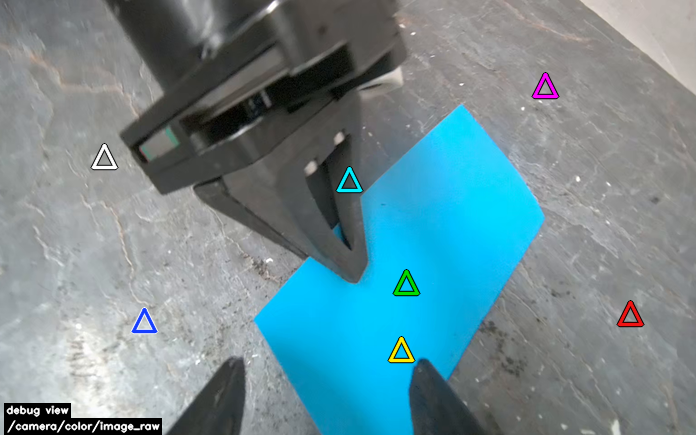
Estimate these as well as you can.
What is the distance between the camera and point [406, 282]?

Its depth is about 6.8 inches.

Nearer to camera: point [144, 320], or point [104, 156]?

Point [144, 320] is nearer the lens.

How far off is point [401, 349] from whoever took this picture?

Estimated at 6.4 inches.

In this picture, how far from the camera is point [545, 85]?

Depth: 11.9 inches.

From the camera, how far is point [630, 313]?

The depth is 8.3 inches.

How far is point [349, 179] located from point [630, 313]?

Just about 8.2 inches.

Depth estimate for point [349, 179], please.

The camera is 5.3 inches from point [349, 179].

